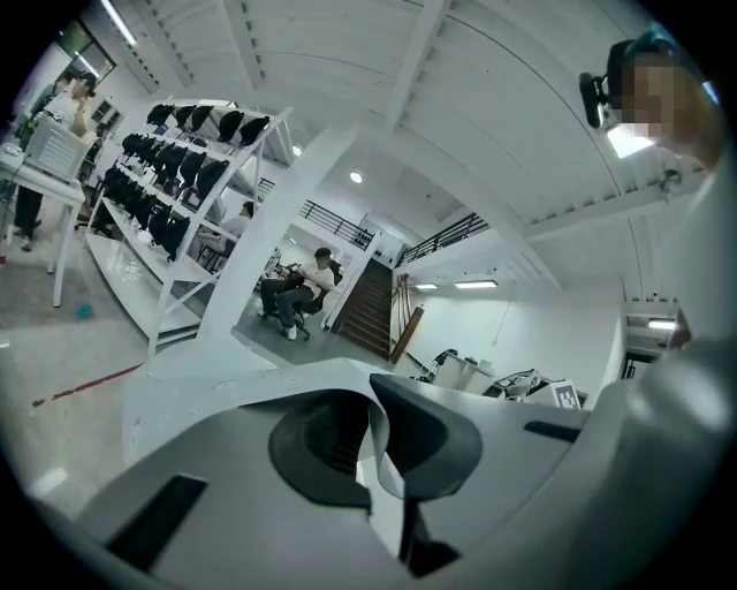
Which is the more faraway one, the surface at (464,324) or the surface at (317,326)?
The surface at (464,324)
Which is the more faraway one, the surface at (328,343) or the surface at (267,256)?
The surface at (328,343)
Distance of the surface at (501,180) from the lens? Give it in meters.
1.41 metres
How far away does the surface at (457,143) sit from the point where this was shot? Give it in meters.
1.32 metres
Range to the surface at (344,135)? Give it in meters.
1.36 metres
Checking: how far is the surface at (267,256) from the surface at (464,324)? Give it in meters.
4.09 metres
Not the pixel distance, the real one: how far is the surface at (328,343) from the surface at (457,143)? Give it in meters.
2.98 metres
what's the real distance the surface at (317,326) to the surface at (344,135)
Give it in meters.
2.82 metres
